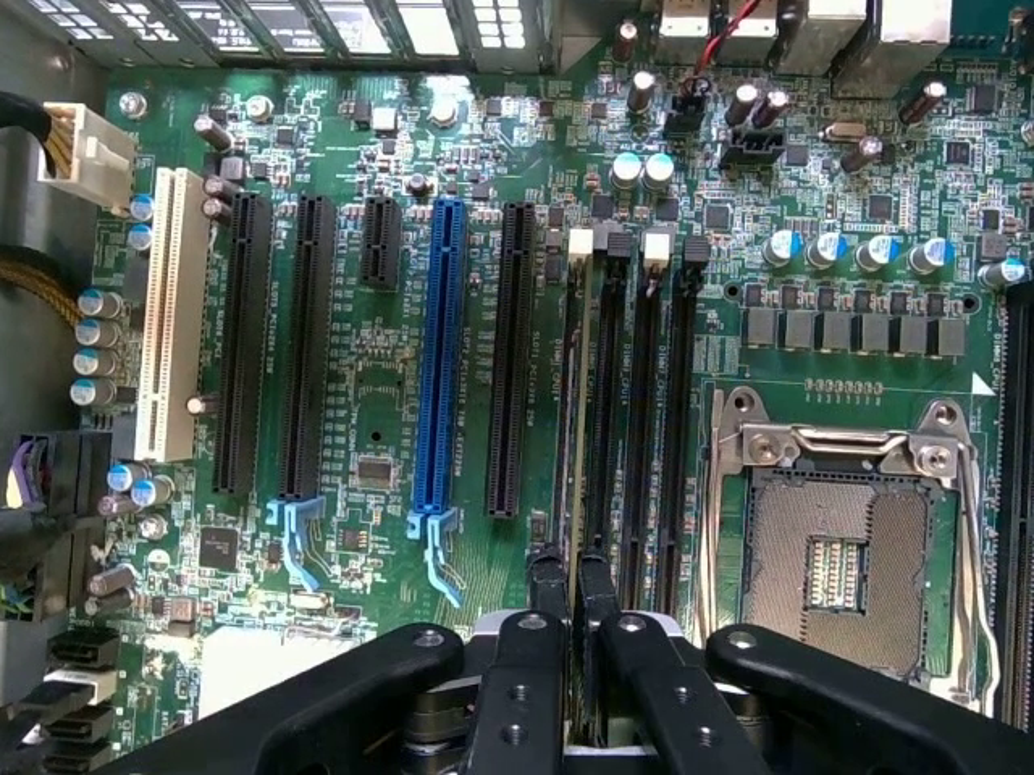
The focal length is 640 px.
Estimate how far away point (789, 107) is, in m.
0.184
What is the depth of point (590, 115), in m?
0.189
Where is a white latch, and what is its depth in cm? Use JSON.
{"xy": [582, 244], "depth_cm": 16.9}
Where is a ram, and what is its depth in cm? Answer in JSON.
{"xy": [575, 404], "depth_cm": 18.5}
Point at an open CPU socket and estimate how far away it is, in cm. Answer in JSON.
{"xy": [834, 559], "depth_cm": 17.8}
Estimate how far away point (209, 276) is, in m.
0.195
